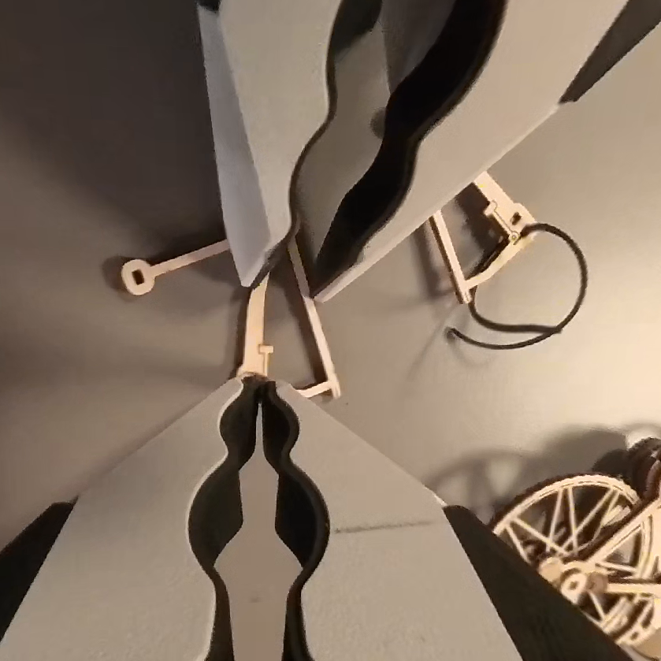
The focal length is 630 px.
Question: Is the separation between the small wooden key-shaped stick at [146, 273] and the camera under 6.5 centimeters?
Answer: no

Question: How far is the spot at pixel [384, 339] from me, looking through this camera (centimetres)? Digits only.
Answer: 17.6

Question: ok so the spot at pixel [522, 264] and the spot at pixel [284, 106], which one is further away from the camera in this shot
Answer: spot at pixel [522, 264]

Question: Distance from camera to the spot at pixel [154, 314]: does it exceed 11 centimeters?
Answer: yes

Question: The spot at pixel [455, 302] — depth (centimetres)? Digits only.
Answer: 18.4

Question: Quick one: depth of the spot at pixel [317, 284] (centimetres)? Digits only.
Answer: 16.0

